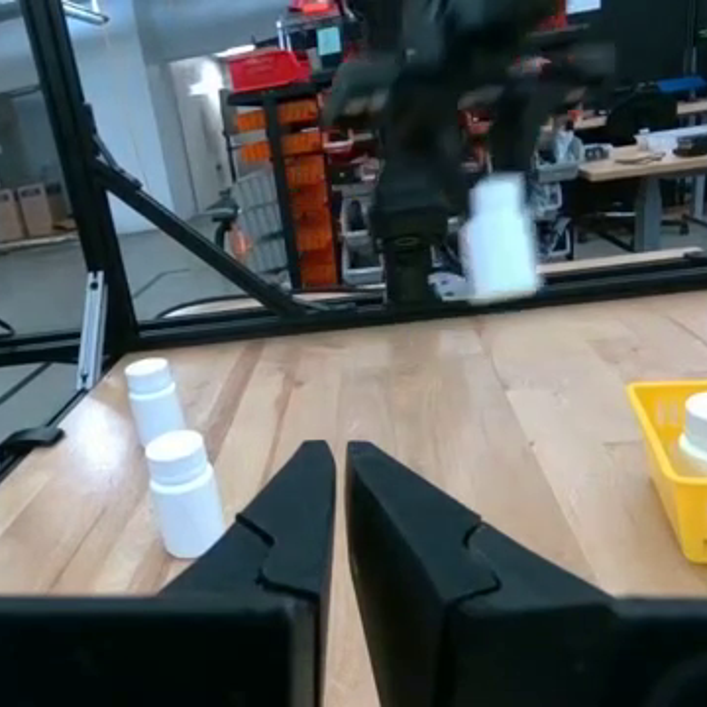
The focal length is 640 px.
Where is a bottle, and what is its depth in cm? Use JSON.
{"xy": [183, 480], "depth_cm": 37.5}
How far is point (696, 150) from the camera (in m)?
2.151
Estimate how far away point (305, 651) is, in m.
0.041
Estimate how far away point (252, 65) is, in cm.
248.0
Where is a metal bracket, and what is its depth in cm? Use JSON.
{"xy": [97, 293], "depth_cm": 76.2}
